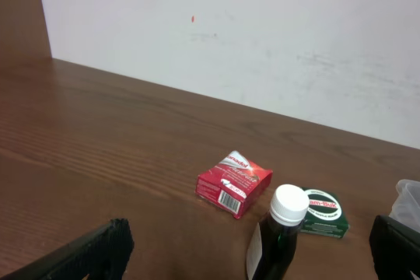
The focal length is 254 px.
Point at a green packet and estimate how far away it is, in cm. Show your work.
Pixel: (323, 213)
Endpoints: (320, 235), (327, 192)
Size in the image = √((327 - 320)² + (235 - 192)²) = 44 px
Real size ≈ 6.0 cm
Distance from the camera = focal length · real size / size in the image = 254 · 6.0 / 44 = 34.6 cm
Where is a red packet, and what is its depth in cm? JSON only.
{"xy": [233, 181], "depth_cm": 32.1}
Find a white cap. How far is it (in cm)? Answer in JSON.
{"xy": [290, 204], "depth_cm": 20.0}
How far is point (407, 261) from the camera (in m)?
0.075
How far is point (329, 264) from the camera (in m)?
0.292
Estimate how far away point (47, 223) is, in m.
0.261
